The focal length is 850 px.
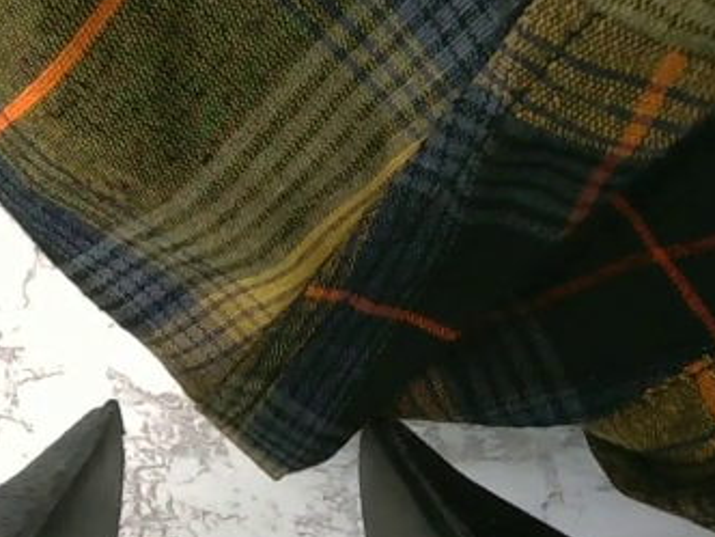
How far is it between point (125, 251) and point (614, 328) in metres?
0.07

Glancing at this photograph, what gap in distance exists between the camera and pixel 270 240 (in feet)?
0.37

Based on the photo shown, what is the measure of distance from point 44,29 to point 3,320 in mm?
99

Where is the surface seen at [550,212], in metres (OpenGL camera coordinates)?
(0.023, 0.007, -0.104)

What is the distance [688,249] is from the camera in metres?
0.11

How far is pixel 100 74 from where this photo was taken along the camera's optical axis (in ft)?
0.32

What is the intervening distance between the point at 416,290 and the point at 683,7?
4.5 cm

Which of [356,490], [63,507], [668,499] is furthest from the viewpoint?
[356,490]

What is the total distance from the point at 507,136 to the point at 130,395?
11.1 cm

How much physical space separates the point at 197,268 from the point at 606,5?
63 mm

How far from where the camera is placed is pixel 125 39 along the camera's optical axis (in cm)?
9.5

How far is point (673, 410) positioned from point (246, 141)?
0.07 m

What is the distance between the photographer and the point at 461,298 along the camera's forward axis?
0.11 m

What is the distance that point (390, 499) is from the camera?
115mm

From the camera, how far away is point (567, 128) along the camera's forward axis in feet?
0.31

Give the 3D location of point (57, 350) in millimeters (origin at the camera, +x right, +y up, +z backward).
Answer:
(-65, -18, -175)

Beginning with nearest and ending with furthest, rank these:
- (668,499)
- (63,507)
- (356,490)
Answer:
(63,507) < (668,499) < (356,490)

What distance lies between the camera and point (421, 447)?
0.402ft

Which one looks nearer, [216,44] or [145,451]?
[216,44]

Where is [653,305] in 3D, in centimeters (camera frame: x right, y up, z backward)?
(3.8, -0.5, -11.5)

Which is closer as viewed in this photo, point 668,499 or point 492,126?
point 492,126

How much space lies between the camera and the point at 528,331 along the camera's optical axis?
122mm

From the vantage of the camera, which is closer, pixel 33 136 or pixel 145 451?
pixel 33 136
